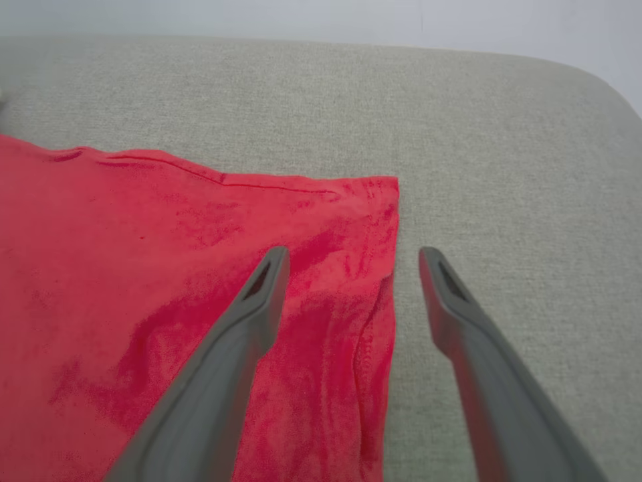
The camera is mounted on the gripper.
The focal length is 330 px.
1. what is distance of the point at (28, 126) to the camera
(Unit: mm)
Around 248mm.
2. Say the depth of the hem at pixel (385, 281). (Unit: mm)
Around 170mm.
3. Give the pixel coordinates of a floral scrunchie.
The camera can't see the floral scrunchie from here.
